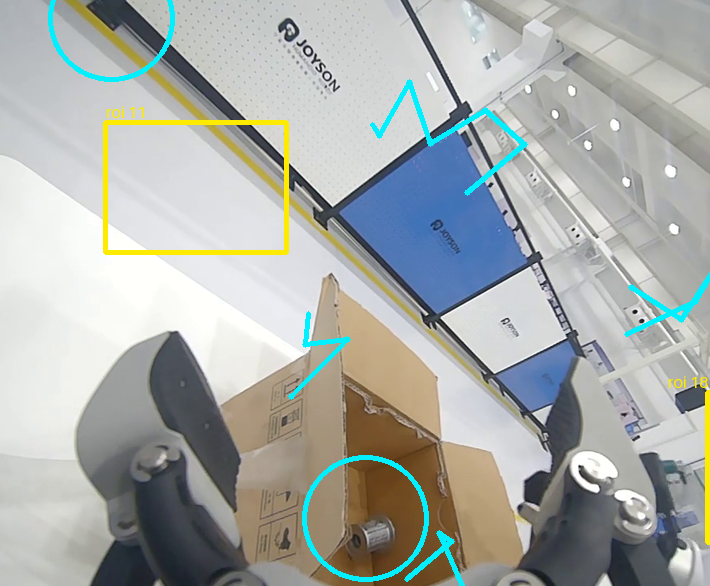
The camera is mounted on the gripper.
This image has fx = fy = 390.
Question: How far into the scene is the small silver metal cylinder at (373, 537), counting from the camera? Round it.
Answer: That's 0.5 m.

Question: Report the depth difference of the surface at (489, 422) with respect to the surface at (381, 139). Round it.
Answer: The surface at (489, 422) is farther by 1.1 m.

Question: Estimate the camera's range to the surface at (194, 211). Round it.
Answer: Roughly 1.7 m.

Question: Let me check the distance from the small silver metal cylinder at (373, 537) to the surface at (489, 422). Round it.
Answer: Straight line: 3.4 m.

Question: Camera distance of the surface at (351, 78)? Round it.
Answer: Maybe 2.2 m.

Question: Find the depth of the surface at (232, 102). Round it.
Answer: It's about 2.2 m away.

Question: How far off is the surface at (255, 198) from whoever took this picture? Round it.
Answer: It's about 2.2 m away.

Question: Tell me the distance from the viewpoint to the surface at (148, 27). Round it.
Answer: 2.0 m from the camera.

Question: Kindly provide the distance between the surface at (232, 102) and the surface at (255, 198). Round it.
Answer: Roughly 0.5 m in a straight line.

